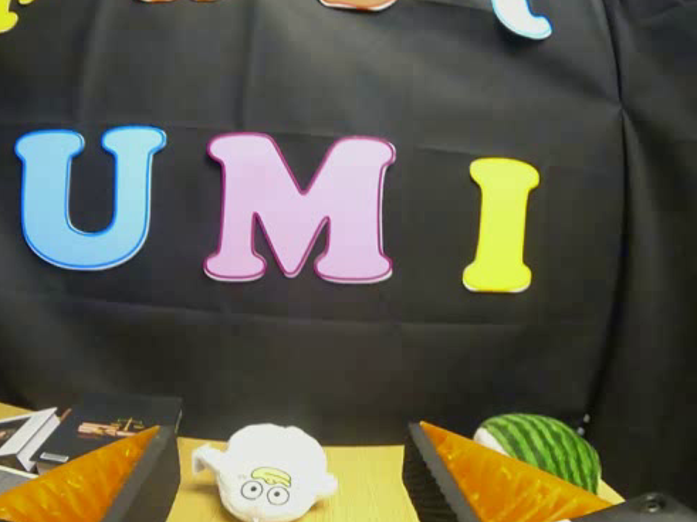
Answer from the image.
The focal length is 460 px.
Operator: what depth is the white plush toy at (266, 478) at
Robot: 51.7 centimetres
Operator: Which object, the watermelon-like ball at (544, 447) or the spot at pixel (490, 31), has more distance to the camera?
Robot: the spot at pixel (490, 31)
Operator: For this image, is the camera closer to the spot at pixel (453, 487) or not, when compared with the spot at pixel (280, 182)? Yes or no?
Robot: yes
